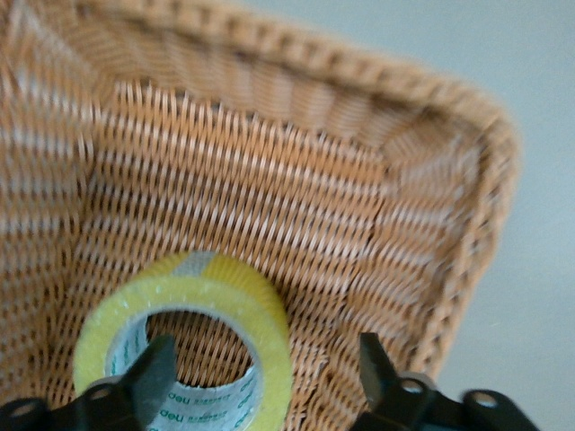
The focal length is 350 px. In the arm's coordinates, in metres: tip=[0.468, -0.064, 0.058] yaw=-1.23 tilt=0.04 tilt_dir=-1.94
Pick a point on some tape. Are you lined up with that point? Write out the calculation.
Tape: pixel (263, 313)
Spot straight below the gripper: (266, 339)
Offset right in the picture ≈ -0.002 m
Offset up in the picture ≈ 0.012 m
Picture right, in the arm's axes = (cos(yaw), sin(yaw)) = (cos(-1.23), sin(-1.23)) = (0.334, -0.942)
Picture up, in the arm's axes = (-sin(yaw), cos(yaw)) = (0.942, 0.334)
Move = offset right · picture right + offset up · picture up = -0.002 · (0.334, -0.942) + 0.012 · (0.942, 0.334) = (0.011, 0.006) m
Goal = tip + move = (0.468, -0.064) + (0.011, 0.006) = (0.479, -0.058) m
Length of the move = √(0.011² + 0.006²) = 0.013 m
Lined up (within 0.02 m)? 0.013 < 0.02, so yes
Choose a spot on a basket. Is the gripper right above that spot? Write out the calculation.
Basket: pixel (270, 206)
Spot straight below the gripper: (266, 339)
Offset right in the picture ≈ 0.003 m
Offset up in the picture ≈ 0.058 m
Picture right, in the arm's axes = (cos(yaw), sin(yaw)) = (cos(-1.23), sin(-1.23)) = (0.334, -0.942)
Picture up, in the arm's axes = (-sin(yaw), cos(yaw)) = (0.942, 0.334)
Move = offset right · picture right + offset up · picture up = 0.003 · (0.334, -0.942) + 0.058 · (0.942, 0.334) = (0.056, 0.017) m
Goal = tip + move = (0.468, -0.064) + (0.056, 0.017) = (0.524, -0.047) m
Length of the move = √(0.056² + 0.017²) = 0.059 m
Lined up (within 0.02 m)? 0.059 ≥ 0.02, so no
